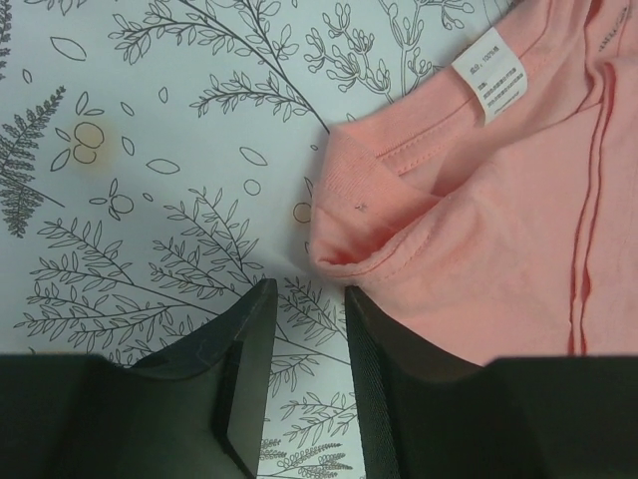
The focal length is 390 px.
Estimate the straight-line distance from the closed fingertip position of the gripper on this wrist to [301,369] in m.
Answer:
0.036

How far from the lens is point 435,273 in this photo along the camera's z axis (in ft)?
0.524

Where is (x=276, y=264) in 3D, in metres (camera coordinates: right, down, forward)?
(-0.013, 0.008, 0.152)

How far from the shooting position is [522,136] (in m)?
0.179

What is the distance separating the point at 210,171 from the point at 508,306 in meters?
0.149

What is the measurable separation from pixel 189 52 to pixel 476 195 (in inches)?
4.73

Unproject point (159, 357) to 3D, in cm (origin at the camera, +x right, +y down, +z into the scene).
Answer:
(-3.0, 2.3, 7.7)

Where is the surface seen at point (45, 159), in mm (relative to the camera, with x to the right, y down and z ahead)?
(-85, -27, 124)

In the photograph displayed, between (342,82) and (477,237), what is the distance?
3.27 inches

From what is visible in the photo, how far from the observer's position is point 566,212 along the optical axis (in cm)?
19.1

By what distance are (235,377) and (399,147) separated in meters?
0.118

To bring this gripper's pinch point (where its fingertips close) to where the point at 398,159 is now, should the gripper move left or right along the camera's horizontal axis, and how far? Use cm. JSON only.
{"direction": "right", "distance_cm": 3.6}

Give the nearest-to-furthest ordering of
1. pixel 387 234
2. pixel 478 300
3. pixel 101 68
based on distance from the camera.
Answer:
pixel 101 68
pixel 387 234
pixel 478 300

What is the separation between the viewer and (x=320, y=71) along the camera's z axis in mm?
150

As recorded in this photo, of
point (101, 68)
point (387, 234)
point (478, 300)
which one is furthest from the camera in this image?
point (478, 300)

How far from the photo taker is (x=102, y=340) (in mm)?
135

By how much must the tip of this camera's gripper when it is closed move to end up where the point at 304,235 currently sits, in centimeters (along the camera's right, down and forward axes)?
(-0.1, -2.1, 0.5)

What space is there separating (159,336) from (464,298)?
0.127 m

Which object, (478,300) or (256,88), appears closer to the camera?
(256,88)

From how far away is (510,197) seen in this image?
0.171 m

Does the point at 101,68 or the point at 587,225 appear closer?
the point at 101,68

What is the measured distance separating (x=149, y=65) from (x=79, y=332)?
9.4cm

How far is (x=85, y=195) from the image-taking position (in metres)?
0.128

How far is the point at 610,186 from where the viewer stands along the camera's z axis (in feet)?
0.641

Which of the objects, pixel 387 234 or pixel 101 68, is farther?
pixel 387 234

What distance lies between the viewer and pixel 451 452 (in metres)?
0.041

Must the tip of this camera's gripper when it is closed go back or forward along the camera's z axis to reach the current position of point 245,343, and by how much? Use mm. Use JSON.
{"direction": "back", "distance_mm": 63}
